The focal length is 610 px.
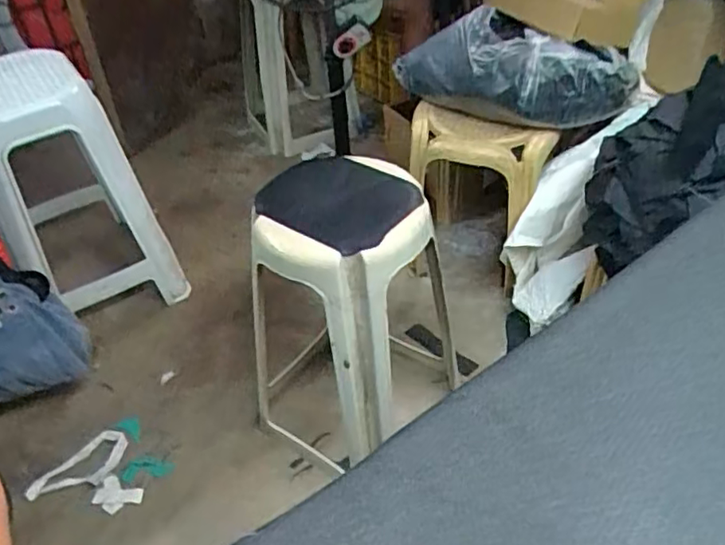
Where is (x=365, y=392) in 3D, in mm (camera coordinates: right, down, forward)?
(4, 206, 1051)

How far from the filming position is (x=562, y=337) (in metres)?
0.500

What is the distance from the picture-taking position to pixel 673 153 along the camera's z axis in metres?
1.022

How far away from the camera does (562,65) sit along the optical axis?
1.179 meters

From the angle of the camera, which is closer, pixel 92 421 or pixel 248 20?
pixel 92 421

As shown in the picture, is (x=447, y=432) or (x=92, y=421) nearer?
(x=447, y=432)

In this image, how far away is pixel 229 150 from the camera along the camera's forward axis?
221.5 cm

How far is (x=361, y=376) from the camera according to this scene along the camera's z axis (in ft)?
3.393

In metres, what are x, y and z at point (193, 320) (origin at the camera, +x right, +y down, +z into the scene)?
(-0.456, 0.128, 1.622)

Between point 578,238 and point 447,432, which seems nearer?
point 447,432

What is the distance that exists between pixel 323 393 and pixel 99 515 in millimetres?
523

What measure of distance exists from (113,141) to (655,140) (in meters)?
1.150

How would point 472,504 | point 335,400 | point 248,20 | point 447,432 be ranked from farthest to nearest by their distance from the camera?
point 248,20, point 335,400, point 447,432, point 472,504

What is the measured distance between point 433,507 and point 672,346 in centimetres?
22.8

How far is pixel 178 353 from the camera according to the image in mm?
1556

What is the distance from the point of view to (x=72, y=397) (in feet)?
4.862

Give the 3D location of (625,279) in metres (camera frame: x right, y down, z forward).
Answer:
(0.231, 0.006, 0.544)

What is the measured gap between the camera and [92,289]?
1499 mm

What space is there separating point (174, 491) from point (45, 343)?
40.2cm

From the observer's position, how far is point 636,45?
135.4 centimetres

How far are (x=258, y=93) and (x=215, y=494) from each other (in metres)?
1.672

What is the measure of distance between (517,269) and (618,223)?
1.131 ft

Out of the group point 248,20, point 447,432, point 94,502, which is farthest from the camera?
point 248,20
